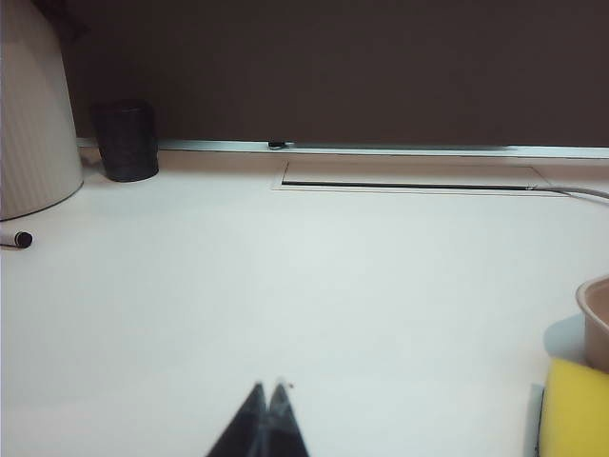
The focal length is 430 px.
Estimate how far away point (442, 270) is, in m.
0.408
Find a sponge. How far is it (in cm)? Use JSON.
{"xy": [578, 412], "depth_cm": 24.2}
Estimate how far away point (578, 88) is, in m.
0.612
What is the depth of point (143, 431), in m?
0.259
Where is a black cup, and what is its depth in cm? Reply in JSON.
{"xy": [128, 140], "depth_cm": 56.9}
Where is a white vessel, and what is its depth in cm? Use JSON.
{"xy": [33, 109], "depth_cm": 46.6}
